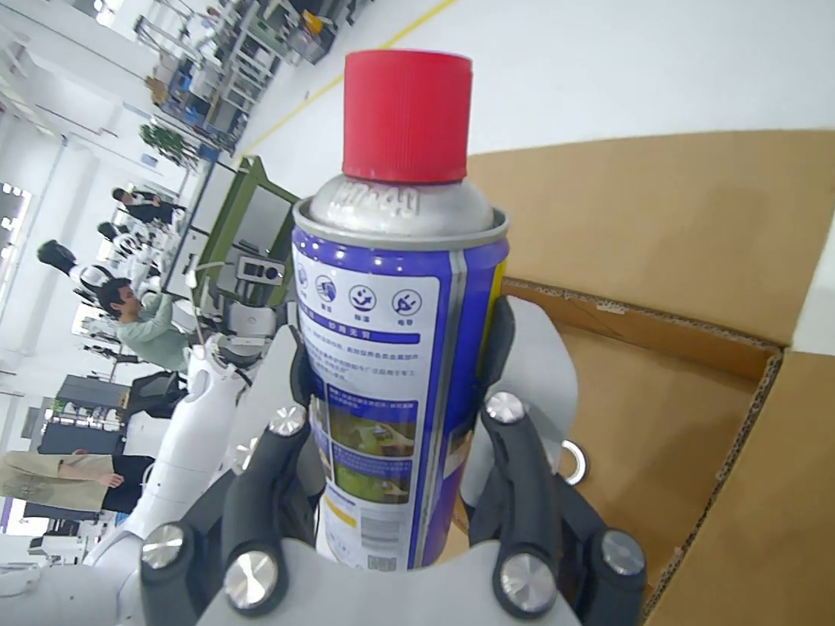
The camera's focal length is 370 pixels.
The estimated depth of the red cap at (407, 103) from the camera is 82mm.
The red cap at (407, 103) is approximately 31mm in width.
The spray can at (401, 250) lies at a distance from the red cap at (407, 103) of about 34mm.
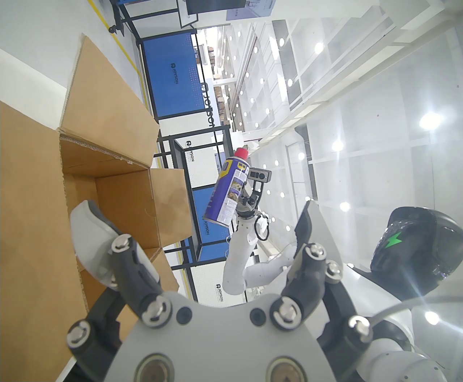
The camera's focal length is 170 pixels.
The estimated depth of the spray can at (222, 204) from the camera is 393mm.
The spray can at (222, 204) is approximately 61mm in width.
The spray can at (222, 204) lies at a distance from the box at (98, 157) of about 258mm.
